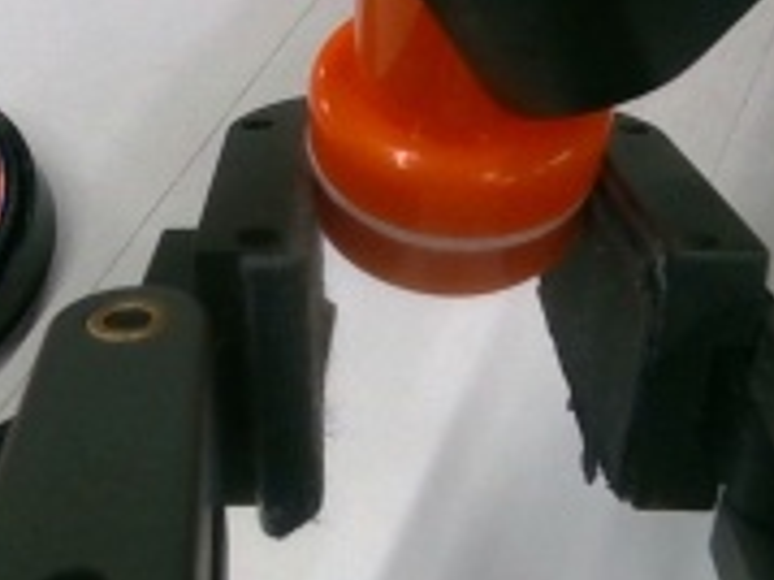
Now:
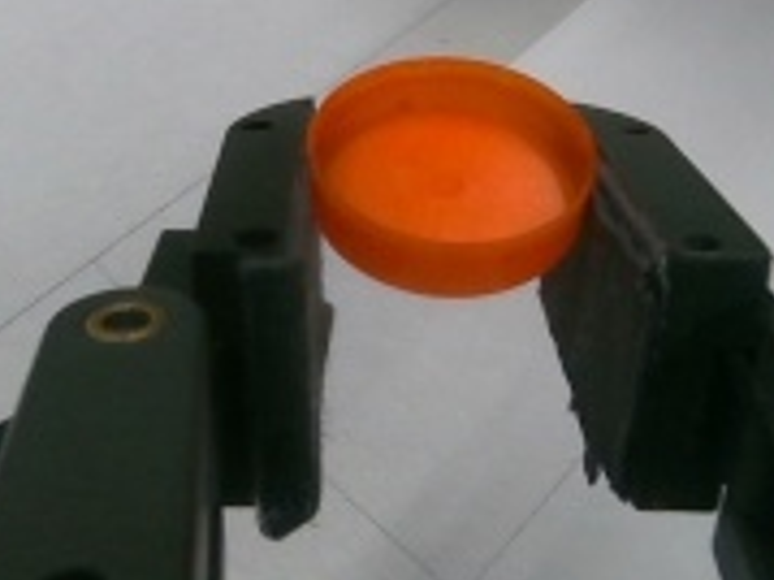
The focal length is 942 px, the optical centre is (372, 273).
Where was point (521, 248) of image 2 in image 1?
moved
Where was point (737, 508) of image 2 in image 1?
on the gripper
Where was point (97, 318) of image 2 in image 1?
on the gripper
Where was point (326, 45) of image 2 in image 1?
out of view
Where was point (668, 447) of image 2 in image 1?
on the gripper
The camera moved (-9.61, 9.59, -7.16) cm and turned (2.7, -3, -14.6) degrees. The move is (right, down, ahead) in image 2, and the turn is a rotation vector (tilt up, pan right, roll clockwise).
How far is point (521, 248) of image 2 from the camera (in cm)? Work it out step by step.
In image 1: it moved, so can't triangulate
Depth by eye ≈ 9.5 cm
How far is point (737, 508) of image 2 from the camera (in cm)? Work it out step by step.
In image 1: it moves with the camera, so can't triangulate
Depth by eye ≈ 8.4 cm
